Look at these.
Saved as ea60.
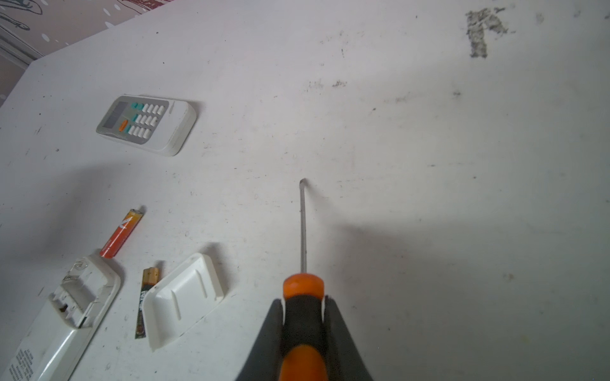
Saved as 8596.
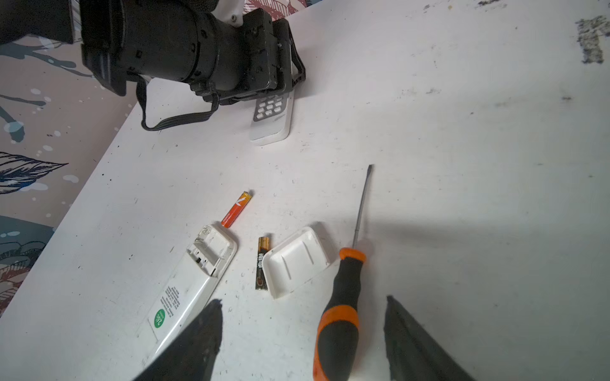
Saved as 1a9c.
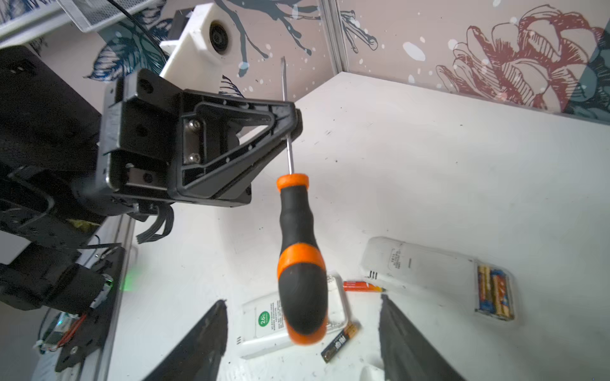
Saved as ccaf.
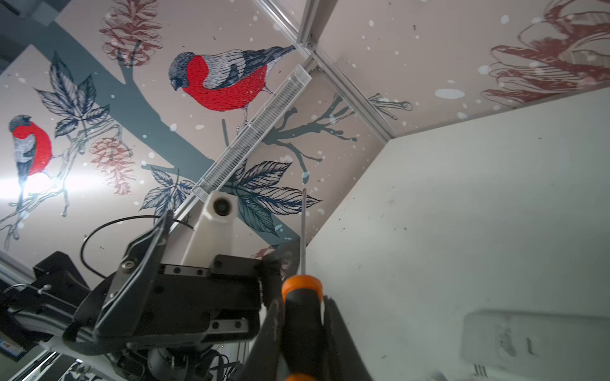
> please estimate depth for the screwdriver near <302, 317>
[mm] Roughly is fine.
78
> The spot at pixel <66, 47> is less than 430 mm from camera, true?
No
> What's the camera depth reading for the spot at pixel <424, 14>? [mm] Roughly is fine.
403
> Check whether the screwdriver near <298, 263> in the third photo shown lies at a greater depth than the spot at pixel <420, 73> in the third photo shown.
No
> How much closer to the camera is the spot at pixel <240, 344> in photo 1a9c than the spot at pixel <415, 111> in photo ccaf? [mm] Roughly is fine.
367
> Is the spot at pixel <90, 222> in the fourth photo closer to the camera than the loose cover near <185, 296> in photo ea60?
No
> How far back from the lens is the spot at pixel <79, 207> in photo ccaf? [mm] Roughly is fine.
633
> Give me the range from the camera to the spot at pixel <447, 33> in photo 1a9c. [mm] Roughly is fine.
416
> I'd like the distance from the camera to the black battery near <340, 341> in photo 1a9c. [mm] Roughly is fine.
215
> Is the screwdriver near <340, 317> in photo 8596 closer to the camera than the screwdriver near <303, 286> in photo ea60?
No
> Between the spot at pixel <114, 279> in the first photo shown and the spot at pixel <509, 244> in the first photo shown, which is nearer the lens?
spot at pixel <509, 244> in the first photo shown
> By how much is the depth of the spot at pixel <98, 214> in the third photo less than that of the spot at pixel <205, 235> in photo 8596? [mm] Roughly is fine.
51
